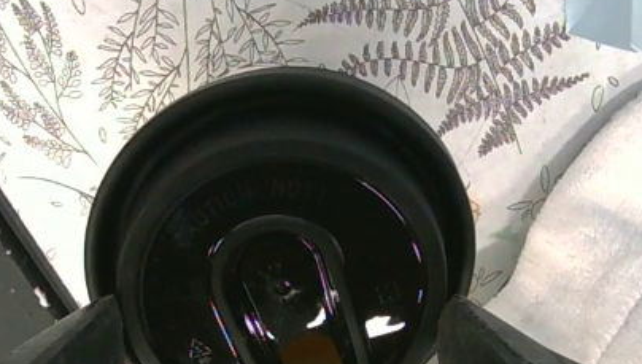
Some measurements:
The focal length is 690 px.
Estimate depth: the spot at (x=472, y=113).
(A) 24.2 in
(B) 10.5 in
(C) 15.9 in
(B) 10.5 in
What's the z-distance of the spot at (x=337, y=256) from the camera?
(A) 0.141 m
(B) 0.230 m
(A) 0.141 m
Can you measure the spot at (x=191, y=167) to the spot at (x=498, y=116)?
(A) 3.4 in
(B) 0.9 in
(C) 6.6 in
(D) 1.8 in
(C) 6.6 in
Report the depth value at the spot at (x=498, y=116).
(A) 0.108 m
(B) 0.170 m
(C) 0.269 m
(C) 0.269 m
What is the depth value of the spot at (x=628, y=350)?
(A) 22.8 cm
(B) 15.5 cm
(A) 22.8 cm
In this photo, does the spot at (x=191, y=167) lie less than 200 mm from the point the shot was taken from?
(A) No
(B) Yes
(B) Yes
